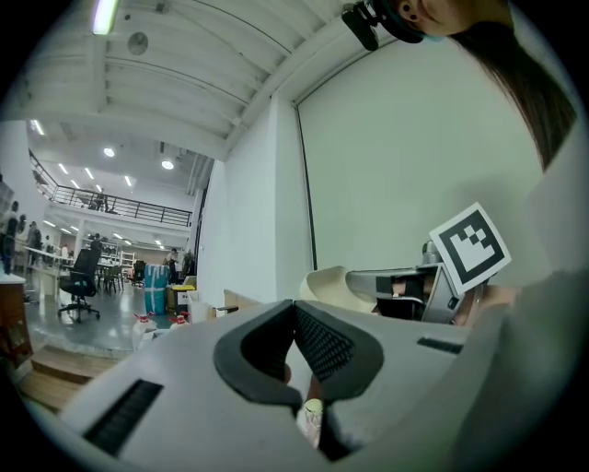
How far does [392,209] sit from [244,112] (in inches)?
70.79

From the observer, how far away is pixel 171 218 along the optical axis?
5257 millimetres

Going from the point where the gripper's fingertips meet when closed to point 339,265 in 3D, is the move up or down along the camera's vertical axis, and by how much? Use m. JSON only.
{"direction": "down", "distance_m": 0.090}

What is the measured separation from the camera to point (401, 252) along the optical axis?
43.3cm

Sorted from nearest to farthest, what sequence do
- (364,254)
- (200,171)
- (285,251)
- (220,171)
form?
(364,254) → (285,251) → (220,171) → (200,171)

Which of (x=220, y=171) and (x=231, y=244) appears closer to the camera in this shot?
(x=231, y=244)

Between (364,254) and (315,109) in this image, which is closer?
(364,254)

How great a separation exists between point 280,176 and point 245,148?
3.201 feet

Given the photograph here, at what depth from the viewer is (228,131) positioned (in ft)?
5.17

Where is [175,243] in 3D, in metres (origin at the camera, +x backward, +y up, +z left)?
(-5.382, -0.487, 5.598)

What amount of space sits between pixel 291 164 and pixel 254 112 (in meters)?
1.14

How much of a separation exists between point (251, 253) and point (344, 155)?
75.3cm

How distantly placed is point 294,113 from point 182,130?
4.904ft

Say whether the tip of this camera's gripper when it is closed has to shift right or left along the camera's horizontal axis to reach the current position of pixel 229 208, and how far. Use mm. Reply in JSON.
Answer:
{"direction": "left", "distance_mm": 625}

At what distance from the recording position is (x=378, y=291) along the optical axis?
15.0 centimetres

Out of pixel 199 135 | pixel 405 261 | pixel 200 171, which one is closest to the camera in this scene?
pixel 405 261

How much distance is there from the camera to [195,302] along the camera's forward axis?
50.08 inches

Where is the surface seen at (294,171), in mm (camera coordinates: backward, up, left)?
(-789, 375, -1)

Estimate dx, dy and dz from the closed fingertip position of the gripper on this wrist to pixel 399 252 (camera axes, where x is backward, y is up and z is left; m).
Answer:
(-0.327, -0.015, -0.383)

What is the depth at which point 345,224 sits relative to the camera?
615 mm

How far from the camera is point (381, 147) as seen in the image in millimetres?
532

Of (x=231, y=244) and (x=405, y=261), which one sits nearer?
(x=405, y=261)

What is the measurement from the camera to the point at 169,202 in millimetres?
5253

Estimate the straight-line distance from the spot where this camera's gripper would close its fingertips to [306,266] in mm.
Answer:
590

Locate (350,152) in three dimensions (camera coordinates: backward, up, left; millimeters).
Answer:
(-649, 431, -300)

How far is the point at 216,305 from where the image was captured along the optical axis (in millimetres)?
1193

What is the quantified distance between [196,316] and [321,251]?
62.26 inches
